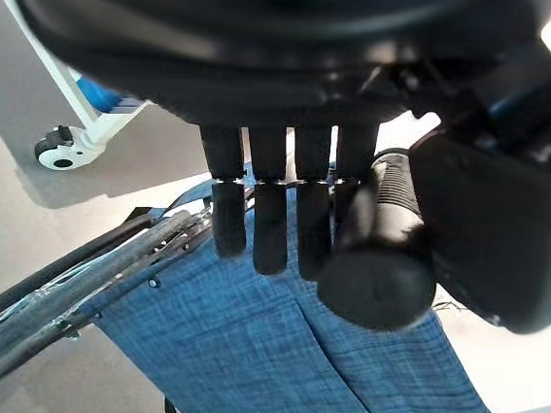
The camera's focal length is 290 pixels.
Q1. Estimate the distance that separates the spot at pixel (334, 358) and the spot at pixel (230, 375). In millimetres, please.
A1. 133 mm

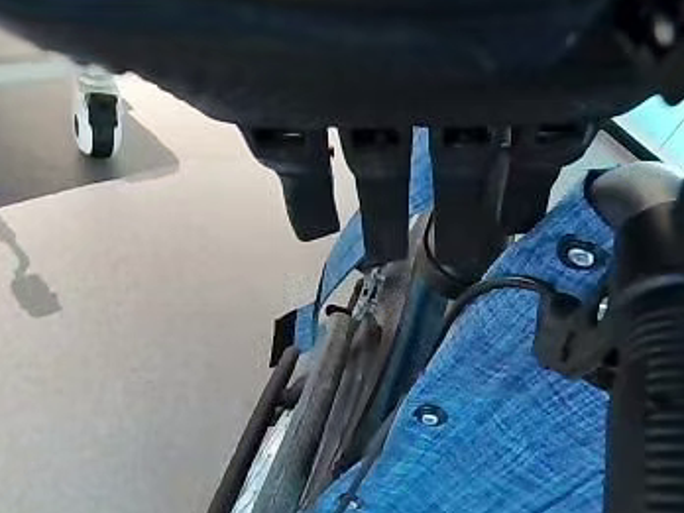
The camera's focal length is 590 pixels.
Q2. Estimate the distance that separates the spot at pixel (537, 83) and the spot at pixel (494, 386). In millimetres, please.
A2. 216 mm

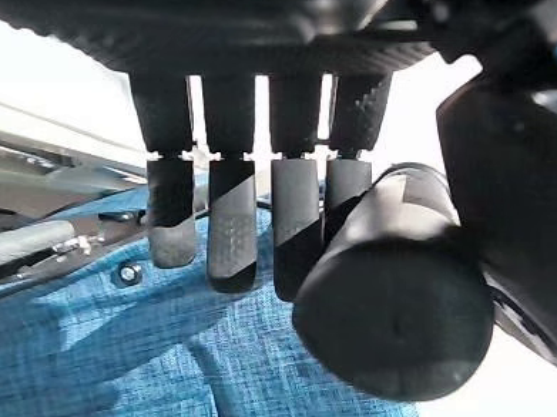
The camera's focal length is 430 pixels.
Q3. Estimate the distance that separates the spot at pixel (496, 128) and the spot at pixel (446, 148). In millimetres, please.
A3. 12 mm

